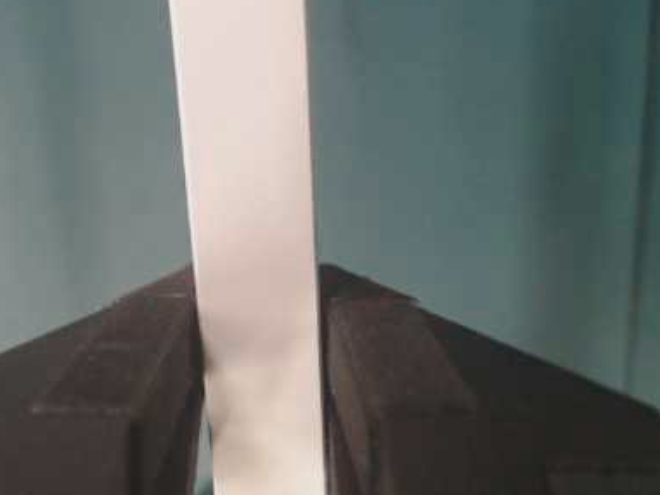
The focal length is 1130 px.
> depth of the spot at (621, 182)
A: 86cm B: 49cm
B
> Find the distance between the spot at (541, 94) and the camera.
A: 11cm B: 47cm C: 23cm D: 99cm
B
> Please determine whether the spot at (257, 492) is closer to the camera than the spot at (127, 194).
A: No B: Yes
B
> If I'm looking through this camera, how far away is the spot at (56, 160)?
A: 48cm B: 94cm
A
> How far is the spot at (584, 167) from me, looking through this camera?
A: 73cm B: 163cm C: 48cm D: 109cm
C
> For this image, determine the depth of the spot at (472, 77).
A: 32cm B: 47cm C: 68cm
B
